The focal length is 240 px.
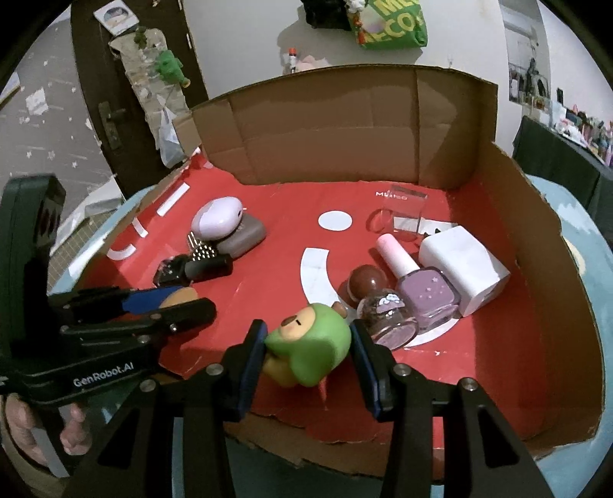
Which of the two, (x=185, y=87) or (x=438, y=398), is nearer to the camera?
(x=438, y=398)

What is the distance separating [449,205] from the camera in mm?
208

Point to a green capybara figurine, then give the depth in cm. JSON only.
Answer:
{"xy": [312, 350], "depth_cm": 9.7}

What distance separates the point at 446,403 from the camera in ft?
0.203

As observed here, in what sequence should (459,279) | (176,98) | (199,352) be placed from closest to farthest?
(459,279) → (199,352) → (176,98)

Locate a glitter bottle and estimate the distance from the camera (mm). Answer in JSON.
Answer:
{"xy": [386, 313], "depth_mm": 112}

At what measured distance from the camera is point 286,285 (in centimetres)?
17.4

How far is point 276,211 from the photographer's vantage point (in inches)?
9.80

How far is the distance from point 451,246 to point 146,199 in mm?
298

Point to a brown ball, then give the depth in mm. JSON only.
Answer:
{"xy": [363, 283], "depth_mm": 137}

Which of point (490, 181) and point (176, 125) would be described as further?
point (176, 125)

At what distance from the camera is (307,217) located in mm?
230

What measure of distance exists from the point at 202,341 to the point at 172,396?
91 mm

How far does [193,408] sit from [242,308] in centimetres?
11.2

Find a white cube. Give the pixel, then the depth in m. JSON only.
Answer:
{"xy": [463, 268], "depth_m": 0.124}

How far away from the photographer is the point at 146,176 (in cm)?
89.9

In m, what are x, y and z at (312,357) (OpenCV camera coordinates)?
(0.002, 0.040, 0.096)

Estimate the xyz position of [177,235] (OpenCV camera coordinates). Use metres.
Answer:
(-0.146, -0.034, 0.235)

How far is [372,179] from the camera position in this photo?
0.827ft

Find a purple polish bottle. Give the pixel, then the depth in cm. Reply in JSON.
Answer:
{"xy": [421, 287], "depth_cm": 12.9}

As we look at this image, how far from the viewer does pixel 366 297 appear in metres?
0.129

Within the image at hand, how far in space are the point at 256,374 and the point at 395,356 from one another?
0.264ft

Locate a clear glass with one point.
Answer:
(406, 215)
